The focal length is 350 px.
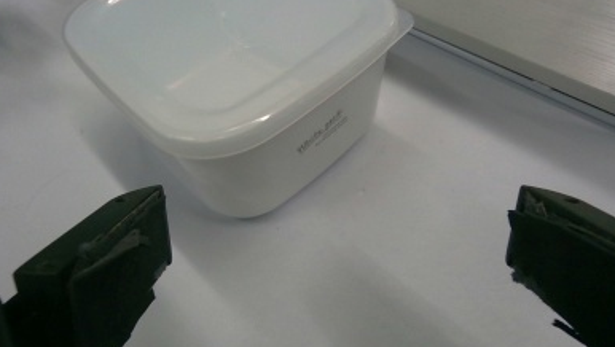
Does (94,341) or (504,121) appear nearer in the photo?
(94,341)

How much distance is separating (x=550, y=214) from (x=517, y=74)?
156mm

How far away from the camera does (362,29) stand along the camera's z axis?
136mm

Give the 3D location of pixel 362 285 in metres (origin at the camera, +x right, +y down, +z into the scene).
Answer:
(0.022, 0.046, 0.141)

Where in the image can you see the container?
(242,81)

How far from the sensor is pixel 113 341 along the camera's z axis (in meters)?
0.066

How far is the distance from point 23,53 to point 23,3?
7.4 cm

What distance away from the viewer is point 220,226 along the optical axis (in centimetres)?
16.1

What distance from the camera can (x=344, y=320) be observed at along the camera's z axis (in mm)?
134

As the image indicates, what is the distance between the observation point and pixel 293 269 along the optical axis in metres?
0.147

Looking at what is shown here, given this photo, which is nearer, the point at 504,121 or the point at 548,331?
the point at 548,331

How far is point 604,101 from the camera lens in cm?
17.3

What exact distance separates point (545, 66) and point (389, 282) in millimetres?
145

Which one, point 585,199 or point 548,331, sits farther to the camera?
point 585,199

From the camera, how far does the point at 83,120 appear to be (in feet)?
0.676

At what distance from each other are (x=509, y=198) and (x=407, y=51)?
114 millimetres

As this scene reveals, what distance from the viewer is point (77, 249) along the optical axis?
2.44 inches

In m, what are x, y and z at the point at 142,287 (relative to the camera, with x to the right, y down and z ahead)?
(-0.036, 0.025, 0.076)
